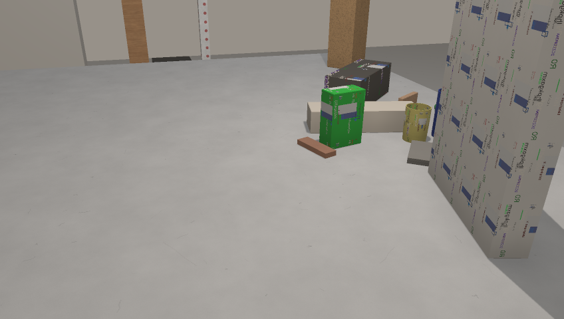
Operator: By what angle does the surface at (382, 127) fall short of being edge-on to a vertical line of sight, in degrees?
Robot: 0
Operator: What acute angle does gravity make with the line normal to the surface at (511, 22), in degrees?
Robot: 90
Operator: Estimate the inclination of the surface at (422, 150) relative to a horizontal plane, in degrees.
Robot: 0
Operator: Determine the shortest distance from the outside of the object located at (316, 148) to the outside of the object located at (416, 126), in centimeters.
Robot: 12.7
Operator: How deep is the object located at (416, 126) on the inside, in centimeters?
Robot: 4.6
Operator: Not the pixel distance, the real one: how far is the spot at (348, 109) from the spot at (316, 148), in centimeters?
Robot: 7.3
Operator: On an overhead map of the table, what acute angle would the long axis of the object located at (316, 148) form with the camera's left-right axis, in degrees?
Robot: 54
